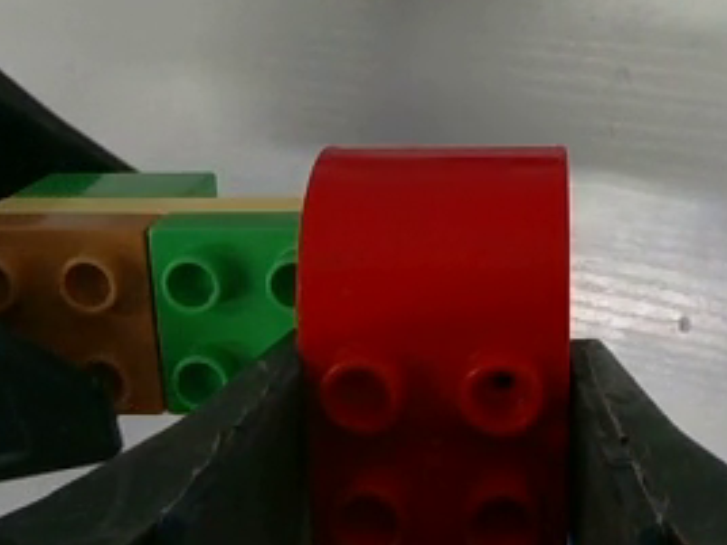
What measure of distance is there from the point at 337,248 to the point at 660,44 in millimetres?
145

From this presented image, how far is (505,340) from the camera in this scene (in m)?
0.129

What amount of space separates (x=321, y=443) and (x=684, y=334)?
5.75 inches

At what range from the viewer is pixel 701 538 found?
0.252ft

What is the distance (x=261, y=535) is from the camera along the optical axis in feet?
0.352

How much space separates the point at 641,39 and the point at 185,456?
184 millimetres

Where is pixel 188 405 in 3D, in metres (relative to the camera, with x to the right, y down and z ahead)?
(-0.027, 0.021, 0.171)

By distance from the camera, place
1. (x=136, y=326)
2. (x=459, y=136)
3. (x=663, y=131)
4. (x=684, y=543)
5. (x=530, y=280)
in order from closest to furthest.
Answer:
(x=684, y=543) < (x=530, y=280) < (x=136, y=326) < (x=663, y=131) < (x=459, y=136)

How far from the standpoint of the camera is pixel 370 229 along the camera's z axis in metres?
0.131

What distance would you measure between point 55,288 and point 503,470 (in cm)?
7.7

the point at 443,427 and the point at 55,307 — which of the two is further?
the point at 55,307

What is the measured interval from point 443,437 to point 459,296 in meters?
0.019

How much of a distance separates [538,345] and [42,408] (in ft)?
0.247

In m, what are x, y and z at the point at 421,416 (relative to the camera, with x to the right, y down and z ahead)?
(0.008, 0.018, 0.134)

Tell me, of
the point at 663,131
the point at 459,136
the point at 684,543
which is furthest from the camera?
the point at 459,136

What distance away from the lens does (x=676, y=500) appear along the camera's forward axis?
0.281ft

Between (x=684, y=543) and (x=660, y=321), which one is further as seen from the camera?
(x=660, y=321)

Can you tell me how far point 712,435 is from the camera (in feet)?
0.841

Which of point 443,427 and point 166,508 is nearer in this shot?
point 166,508

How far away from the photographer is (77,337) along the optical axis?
0.564ft

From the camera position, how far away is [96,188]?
195mm

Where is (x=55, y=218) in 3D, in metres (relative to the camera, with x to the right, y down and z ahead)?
(-0.049, -0.009, 0.176)

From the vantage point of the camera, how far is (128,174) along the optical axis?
204 millimetres
